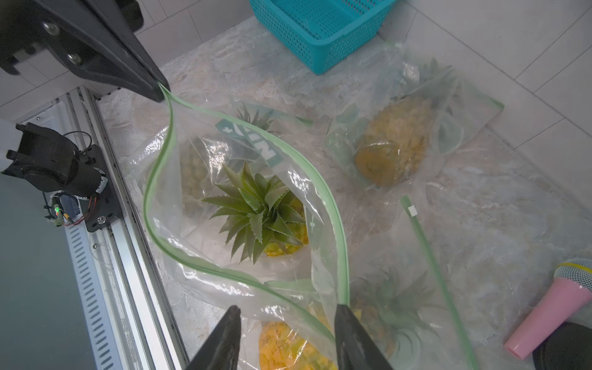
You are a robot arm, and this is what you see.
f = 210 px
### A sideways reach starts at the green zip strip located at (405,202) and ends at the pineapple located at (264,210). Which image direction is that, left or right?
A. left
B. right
A. left

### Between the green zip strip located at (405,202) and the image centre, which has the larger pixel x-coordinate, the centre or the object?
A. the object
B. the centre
A. the object

